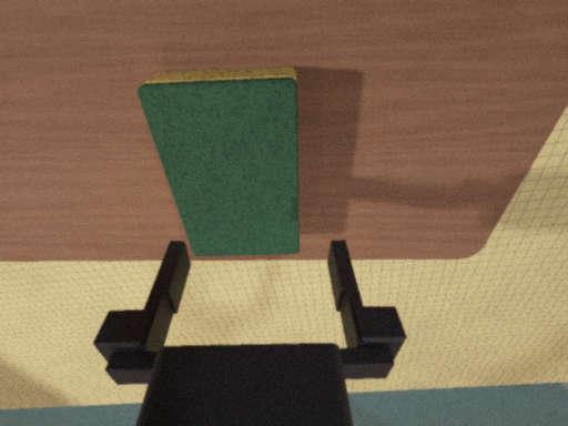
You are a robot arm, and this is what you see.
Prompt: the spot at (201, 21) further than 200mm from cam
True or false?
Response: false

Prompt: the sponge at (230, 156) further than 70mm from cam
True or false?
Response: true

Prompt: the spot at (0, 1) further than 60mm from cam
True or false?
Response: true

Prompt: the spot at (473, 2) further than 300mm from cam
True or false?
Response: false

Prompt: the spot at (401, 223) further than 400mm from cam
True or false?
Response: false

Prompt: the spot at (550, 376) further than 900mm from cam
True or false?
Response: false

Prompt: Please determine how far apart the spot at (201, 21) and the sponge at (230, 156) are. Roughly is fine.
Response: Around 62mm.

